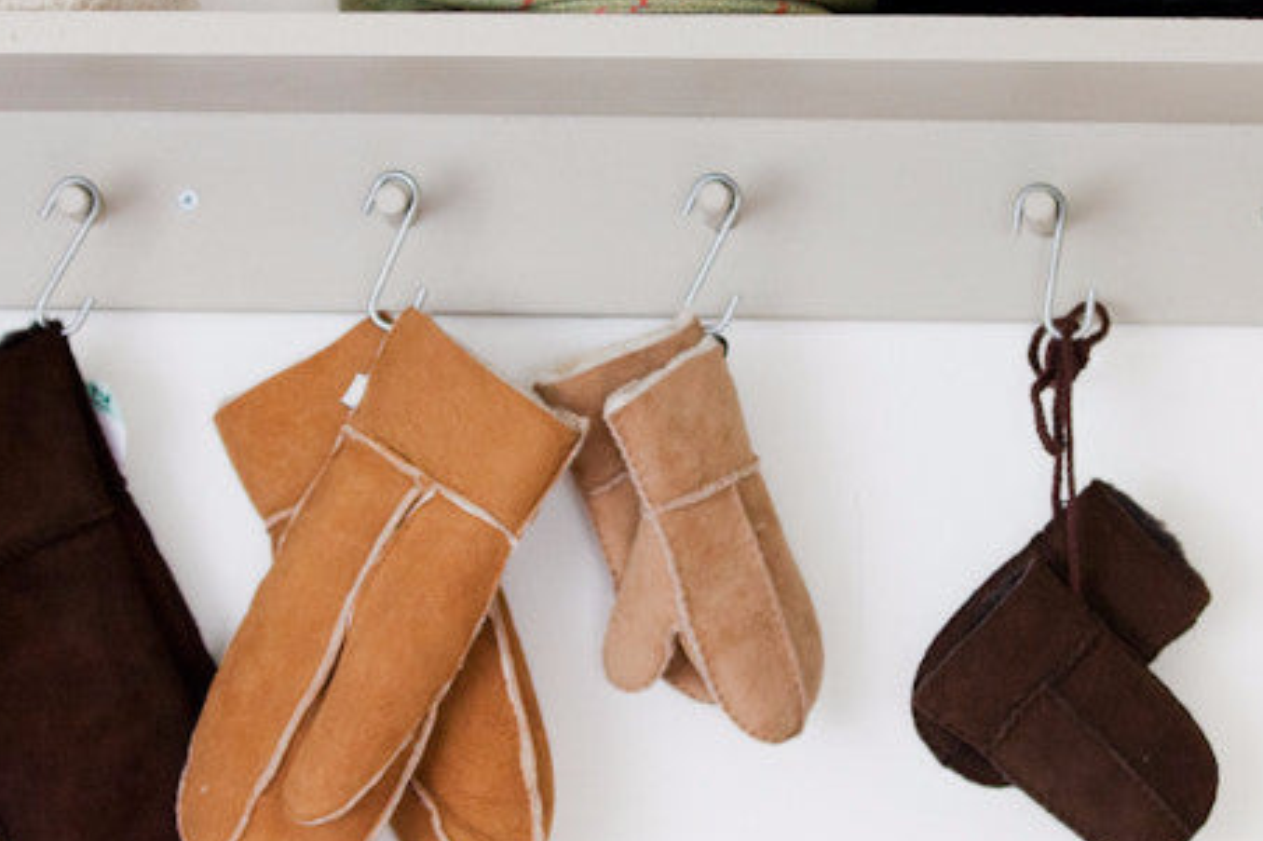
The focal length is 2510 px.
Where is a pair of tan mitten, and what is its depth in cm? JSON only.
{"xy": [381, 624], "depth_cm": 103.4}
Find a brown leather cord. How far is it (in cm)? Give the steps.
Position in the image: (1057, 420)
Opposite edges: (1063, 317), (1068, 585)
Size in pixels = sqrt((1068 - 1063)^2 + (585 - 317)^2) = 268 px
Physical size: about 11.5 cm
Distance from the camera = focal length * physical size / size in pixels = 2510 * 11.5 / 268 = 107.7 cm
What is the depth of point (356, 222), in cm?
113.5
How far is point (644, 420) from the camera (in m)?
1.048
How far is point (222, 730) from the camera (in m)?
1.056
